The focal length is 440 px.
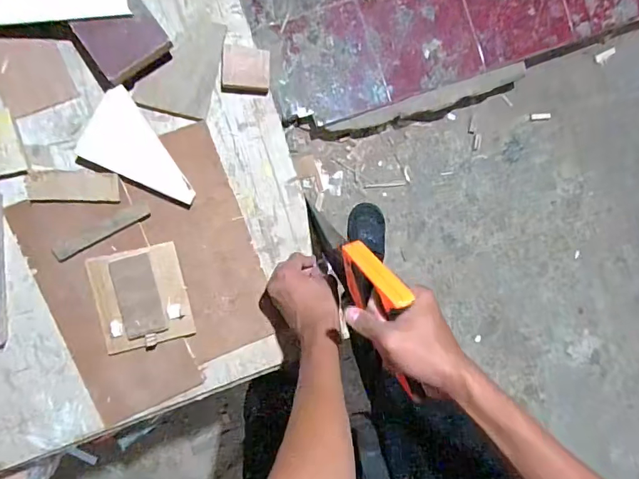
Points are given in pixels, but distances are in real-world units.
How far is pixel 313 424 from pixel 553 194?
1352 mm

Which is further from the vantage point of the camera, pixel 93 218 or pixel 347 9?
pixel 347 9

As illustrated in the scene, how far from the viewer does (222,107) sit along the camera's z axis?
2.010ft

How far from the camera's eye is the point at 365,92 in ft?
4.060

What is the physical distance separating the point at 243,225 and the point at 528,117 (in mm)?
1187

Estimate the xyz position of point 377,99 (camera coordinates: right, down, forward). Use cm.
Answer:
(16.4, -39.8, 124.5)

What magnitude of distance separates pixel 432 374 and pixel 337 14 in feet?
3.662

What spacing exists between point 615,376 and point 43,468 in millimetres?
1684

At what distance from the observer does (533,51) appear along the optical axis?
132.4 cm

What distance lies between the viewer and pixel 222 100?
612 millimetres

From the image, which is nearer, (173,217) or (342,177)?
(173,217)

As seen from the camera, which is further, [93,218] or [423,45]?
[423,45]

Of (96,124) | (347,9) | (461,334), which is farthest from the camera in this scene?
(461,334)

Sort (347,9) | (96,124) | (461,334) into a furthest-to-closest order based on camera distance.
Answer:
(461,334) → (347,9) → (96,124)

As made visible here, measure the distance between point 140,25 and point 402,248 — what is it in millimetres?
1010

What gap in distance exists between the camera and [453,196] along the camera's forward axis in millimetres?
1404

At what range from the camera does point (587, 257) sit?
1485 mm

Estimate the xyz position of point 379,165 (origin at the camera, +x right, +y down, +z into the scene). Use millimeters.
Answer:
(187, -230, 1365)

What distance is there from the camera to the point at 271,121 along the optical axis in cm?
62.6

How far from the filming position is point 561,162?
146.0cm

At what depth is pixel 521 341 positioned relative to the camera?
58.11 inches

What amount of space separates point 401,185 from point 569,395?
923 millimetres

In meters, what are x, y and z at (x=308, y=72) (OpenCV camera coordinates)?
(-0.029, -0.461, 1.211)
